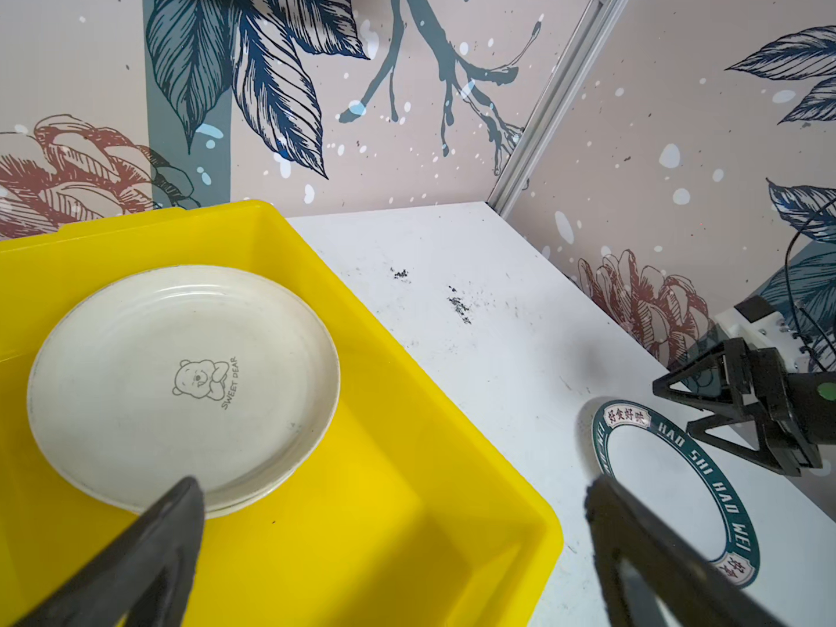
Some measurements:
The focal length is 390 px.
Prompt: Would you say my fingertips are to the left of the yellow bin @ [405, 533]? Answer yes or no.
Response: Yes

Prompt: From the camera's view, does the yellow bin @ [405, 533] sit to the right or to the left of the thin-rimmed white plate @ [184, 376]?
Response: Right

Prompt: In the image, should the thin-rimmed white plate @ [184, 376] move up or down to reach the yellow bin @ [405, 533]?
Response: Down

